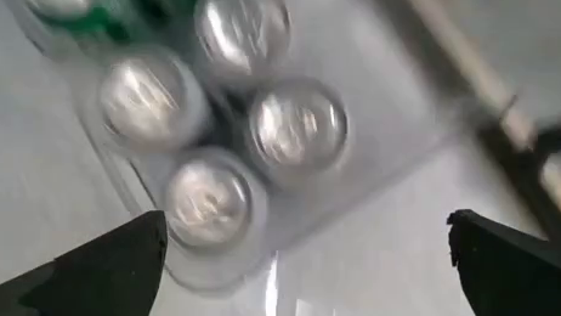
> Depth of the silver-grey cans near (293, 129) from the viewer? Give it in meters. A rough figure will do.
0.22
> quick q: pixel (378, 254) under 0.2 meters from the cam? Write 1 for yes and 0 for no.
0
